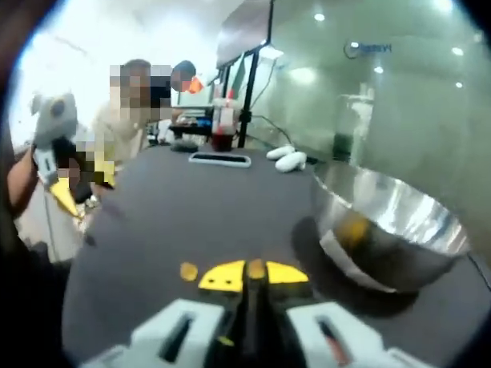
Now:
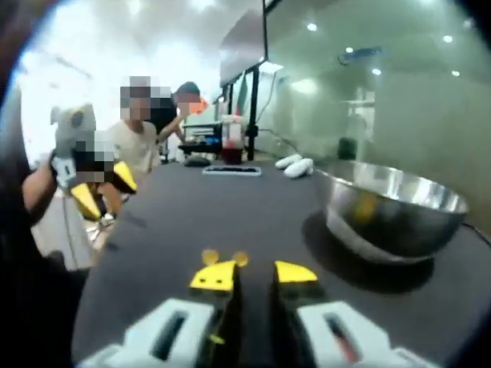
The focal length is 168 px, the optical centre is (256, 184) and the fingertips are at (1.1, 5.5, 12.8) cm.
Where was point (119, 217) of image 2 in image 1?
[102, 204]
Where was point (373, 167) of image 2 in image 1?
[375, 176]
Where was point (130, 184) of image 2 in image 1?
[109, 177]
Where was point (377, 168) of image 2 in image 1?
[379, 178]
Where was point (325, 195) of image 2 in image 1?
[320, 208]
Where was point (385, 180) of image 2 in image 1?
[385, 193]
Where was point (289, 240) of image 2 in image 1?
[276, 241]
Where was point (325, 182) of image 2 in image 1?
[322, 194]
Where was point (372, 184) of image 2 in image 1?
[371, 200]
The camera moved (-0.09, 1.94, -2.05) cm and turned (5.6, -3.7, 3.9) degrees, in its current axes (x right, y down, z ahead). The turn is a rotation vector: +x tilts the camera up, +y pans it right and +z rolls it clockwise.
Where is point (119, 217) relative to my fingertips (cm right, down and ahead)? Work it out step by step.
Same point in image 1: (102, 204)
Lens distortion: too large to triangulate
Depth ~ 19.5 cm
Right of the camera ~ -21.3 cm
Down from the camera ~ 5.2 cm
Offset = (right, down, depth) - fingertips = (-21.3, 5.2, 19.5) - (1.1, 5.5, 12.8) = (-22.4, -0.3, 6.7) cm
Between the fingers? no
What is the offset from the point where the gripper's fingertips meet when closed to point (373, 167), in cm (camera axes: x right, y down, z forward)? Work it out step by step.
Same point in image 1: (375, 176)
Lens distortion: too large to triangulate
Depth ~ 22.2 cm
Right of the camera ~ 18.9 cm
Down from the camera ~ -2.8 cm
Offset = (right, down, depth) - fingertips = (18.9, -2.8, 22.2) - (1.1, 5.5, 12.8) = (17.8, -8.3, 9.4) cm
Between the fingers? no
